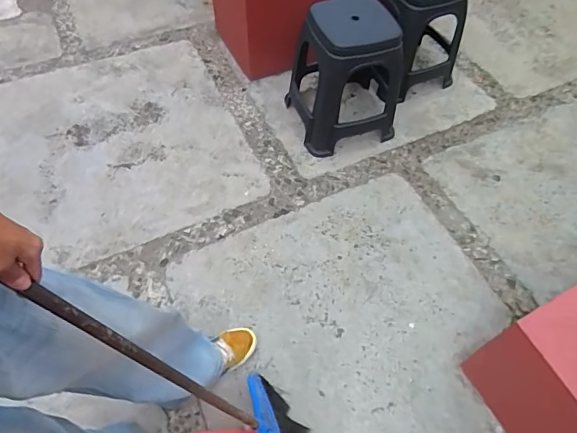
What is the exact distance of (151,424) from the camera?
1.145 m

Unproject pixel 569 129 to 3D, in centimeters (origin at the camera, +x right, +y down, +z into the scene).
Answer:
(111.7, -34.5, 165.1)

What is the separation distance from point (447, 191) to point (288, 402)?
88.2 cm

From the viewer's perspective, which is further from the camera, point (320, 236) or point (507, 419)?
point (320, 236)

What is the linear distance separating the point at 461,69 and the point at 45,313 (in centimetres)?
185.3

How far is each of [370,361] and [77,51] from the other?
1.819 meters

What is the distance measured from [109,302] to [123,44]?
1.671m

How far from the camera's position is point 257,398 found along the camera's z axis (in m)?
1.081

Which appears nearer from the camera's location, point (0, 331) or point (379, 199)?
point (0, 331)

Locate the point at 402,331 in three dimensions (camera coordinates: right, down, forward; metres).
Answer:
(0.332, 0.329, 1.287)

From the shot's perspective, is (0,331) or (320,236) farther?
(320,236)

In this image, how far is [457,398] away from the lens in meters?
1.191

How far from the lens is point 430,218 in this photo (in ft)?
4.828

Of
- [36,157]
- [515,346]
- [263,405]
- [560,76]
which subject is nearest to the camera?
[515,346]

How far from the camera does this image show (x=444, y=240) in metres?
1.420

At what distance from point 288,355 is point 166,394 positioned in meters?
0.377

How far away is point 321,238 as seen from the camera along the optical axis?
144.0 centimetres

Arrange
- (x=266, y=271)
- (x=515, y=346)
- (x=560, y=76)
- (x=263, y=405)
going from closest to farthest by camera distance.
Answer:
(x=515, y=346) < (x=263, y=405) < (x=266, y=271) < (x=560, y=76)

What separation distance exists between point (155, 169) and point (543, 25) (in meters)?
1.872

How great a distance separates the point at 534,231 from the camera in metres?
1.447

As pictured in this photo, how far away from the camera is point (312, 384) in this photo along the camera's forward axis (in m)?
1.212

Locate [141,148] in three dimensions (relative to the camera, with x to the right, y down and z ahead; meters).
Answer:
(-0.555, -0.261, 1.633)

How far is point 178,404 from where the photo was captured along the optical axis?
1.172 meters
